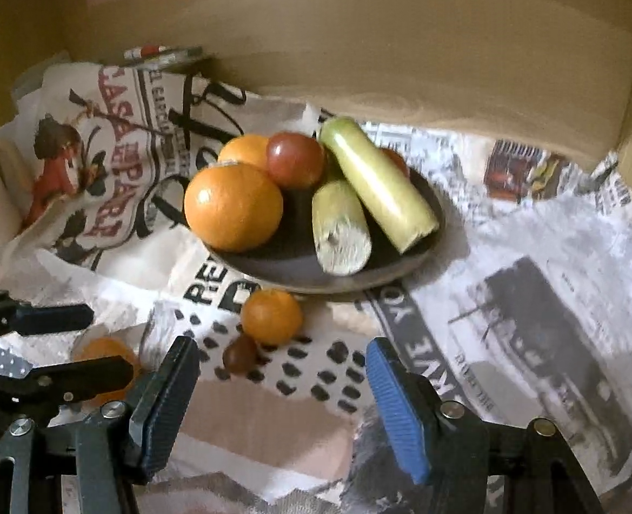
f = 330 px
Of the spot at 390,449 and the spot at 471,128, which has the smaller depth? Reply in plain English. It's the spot at 390,449.
Is the spot at 527,318 nearer than 10 inches to the camera or not? Return a boolean. true
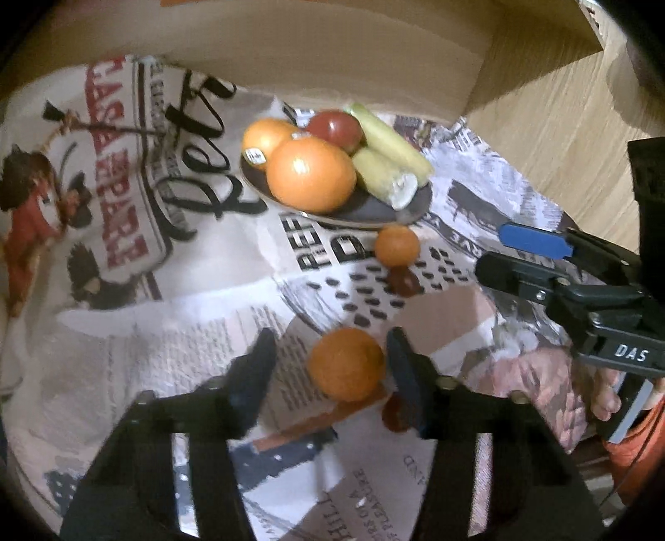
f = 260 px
Of the spot at 362,173 and the spot at 261,447, which has the smaller depth? Reply in plain English. It's the spot at 261,447.
Is the spot at 129,343 nearer than 2.4 inches to the camera or not? Return a boolean. false
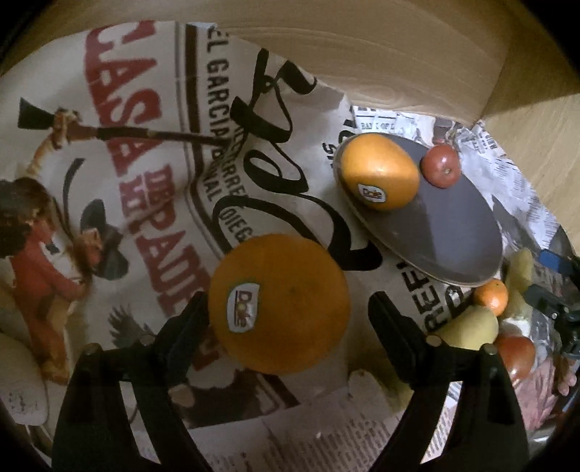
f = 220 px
Of the spot at 280,215 and the spot at 185,331, which has the smaller depth? Reply in plain English. It's the spot at 185,331.
Is the spot at 168,336 nearer than 5 inches to the camera or not? Return a boolean. true
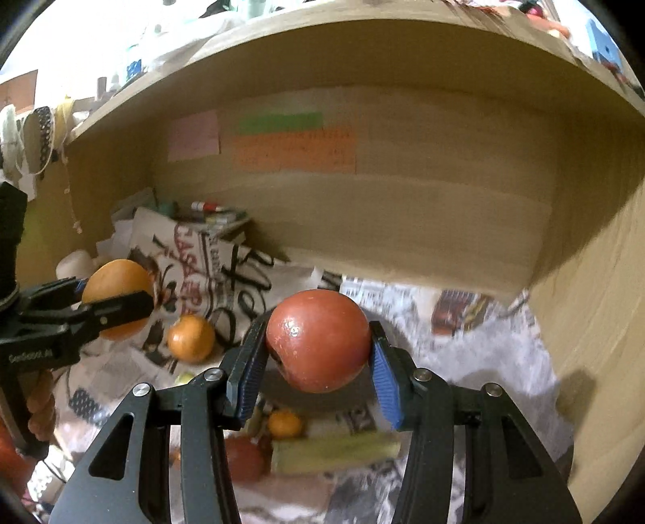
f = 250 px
Of the spot at 242,446 and the spot at 345,156, which has the smaller depth? Reply in plain English. It's the spot at 242,446.
Is the spot at 377,231 nearer than 5.9 inches to the camera or not? Return a boolean. false
